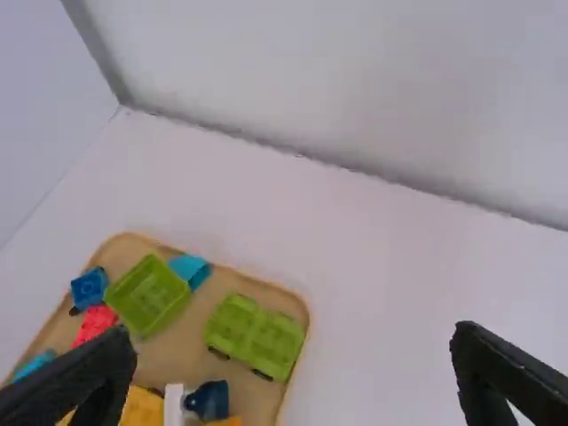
A card covers exactly one half of the image, left or right. Which half must it be if the open lime-green plastic block at pixel column 147, row 295 is hidden?

left

Which direction, right or left, in the camera's frame, would you tell someone to slide the blue plastic block at pixel column 89, row 287 so it sits level with the gripper side to side?

right

If the light-blue plastic block at pixel column 192, row 269 were slid straight toward the blue plastic block at pixel column 89, row 287, would it move left or right across the image?

left

